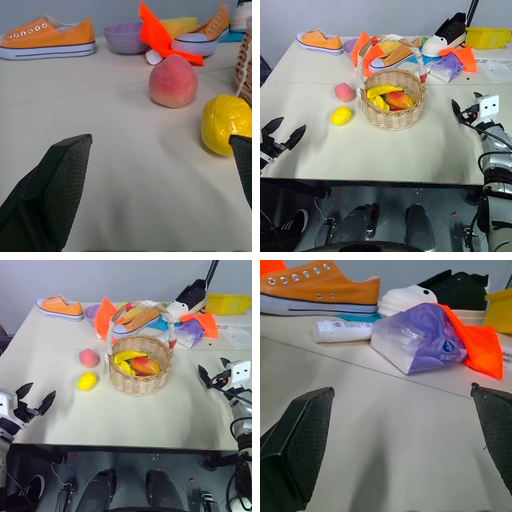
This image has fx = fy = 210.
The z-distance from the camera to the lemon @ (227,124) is 18.0 cm.
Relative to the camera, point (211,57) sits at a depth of 44.5 cm.
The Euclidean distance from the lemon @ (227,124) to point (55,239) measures 16.4 cm.
